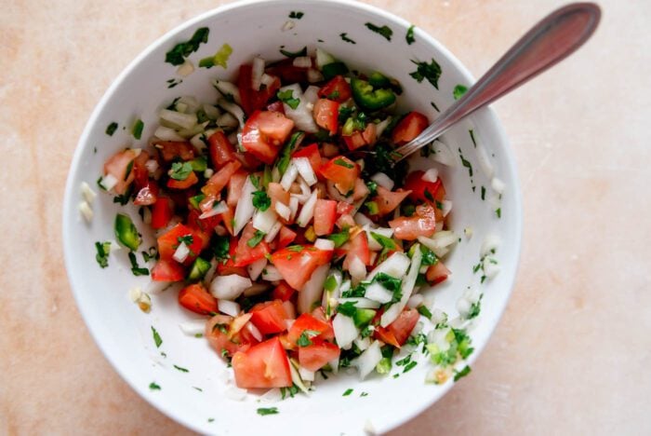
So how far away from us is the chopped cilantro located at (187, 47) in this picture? About 38.6 cm from the camera.
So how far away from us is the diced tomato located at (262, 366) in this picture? About 40.4 cm from the camera.
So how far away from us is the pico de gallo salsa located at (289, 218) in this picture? About 41.3 cm from the camera.
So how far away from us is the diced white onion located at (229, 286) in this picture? About 41.6 cm from the camera.
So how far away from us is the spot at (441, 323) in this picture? About 40.8 cm from the camera.
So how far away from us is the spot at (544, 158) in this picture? About 45.2 cm from the camera.
